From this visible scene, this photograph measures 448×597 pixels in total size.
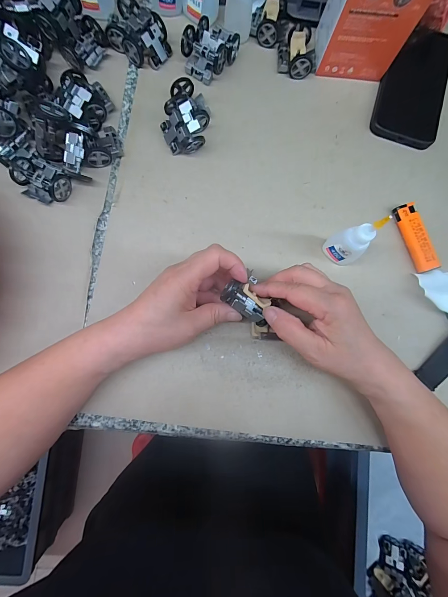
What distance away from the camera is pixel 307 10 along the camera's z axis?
13.07 inches

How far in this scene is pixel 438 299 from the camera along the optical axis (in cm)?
28.7

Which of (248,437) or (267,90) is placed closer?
(248,437)

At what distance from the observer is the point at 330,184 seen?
316 mm

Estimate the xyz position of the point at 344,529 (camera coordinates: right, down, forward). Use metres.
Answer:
(0.206, 0.395, 0.459)

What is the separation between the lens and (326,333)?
8.44 inches

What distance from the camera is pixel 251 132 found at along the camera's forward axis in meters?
0.32

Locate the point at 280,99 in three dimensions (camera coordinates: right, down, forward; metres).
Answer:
(0.068, -0.243, 0.327)

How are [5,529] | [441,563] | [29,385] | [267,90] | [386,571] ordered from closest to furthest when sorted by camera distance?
[29,385] < [441,563] < [267,90] < [386,571] < [5,529]

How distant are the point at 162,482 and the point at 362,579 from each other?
1.039 ft

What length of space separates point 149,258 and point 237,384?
0.16 meters

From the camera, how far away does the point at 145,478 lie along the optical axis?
0.38 m

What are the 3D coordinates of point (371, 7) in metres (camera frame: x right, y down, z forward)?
(0.146, -0.289, 0.266)

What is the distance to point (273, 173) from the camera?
31.3 centimetres

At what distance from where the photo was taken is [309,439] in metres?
0.27

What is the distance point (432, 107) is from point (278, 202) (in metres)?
0.23

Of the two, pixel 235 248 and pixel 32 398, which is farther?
pixel 235 248

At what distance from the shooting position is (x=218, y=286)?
0.27 metres

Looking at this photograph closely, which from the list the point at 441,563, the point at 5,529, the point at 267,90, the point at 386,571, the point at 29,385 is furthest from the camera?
the point at 5,529

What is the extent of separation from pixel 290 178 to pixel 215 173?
0.289 feet

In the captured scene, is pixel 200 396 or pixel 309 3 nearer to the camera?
pixel 200 396

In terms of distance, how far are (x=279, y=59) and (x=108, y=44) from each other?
0.20m

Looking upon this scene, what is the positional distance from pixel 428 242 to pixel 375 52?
22.8cm
